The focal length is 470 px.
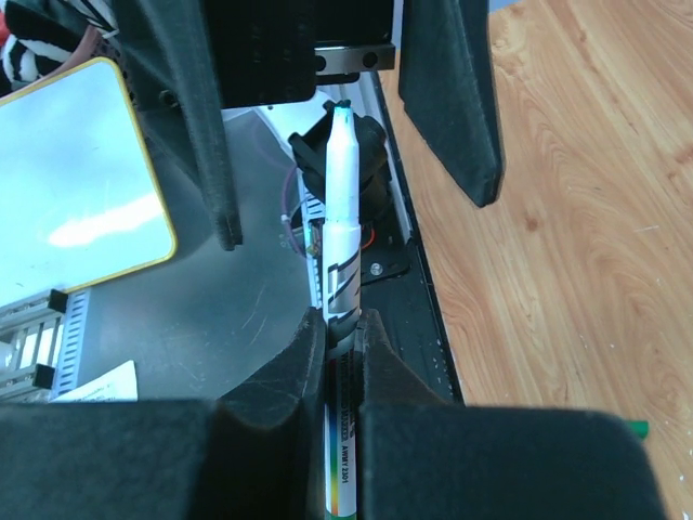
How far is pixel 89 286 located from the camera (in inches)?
26.41

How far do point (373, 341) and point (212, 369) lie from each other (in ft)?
1.552

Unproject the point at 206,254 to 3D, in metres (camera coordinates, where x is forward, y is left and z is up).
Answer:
(0.629, 0.186, 0.008)

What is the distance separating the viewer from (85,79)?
0.619 meters

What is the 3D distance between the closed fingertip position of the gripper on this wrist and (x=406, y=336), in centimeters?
33.4

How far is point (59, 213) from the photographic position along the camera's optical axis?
652 millimetres

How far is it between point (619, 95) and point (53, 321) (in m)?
0.785

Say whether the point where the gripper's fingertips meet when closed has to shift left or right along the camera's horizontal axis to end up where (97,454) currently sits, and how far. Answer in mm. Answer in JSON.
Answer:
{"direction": "left", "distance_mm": 17}

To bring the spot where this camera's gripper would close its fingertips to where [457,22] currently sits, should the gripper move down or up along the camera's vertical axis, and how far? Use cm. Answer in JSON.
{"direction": "up", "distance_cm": 7.9}

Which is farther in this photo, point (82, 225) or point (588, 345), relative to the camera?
point (82, 225)

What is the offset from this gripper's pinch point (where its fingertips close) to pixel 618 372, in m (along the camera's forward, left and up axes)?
(0.240, -0.234, -0.078)

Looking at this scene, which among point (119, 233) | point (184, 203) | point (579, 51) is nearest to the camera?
point (579, 51)

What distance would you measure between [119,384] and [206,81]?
570 millimetres

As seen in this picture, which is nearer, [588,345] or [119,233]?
[588,345]

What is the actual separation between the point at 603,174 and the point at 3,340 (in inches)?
32.06

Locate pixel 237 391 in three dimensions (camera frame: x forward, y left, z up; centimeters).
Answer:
(8.4, 1.9, -2.4)

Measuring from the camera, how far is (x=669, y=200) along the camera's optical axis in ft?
1.427

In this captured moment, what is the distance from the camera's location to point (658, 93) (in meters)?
0.488

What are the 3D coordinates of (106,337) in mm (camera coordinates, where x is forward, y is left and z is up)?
(626, 316, -102)

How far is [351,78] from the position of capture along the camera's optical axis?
18.3 centimetres

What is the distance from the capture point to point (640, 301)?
407 millimetres

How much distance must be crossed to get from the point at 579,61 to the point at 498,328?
35.0 cm

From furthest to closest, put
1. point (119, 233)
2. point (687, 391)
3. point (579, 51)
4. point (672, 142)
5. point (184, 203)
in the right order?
point (184, 203), point (119, 233), point (579, 51), point (672, 142), point (687, 391)

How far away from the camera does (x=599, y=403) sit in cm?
38.4

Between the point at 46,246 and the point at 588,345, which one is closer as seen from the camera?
the point at 588,345

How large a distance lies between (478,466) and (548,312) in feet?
1.452

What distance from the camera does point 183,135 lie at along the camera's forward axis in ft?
0.467
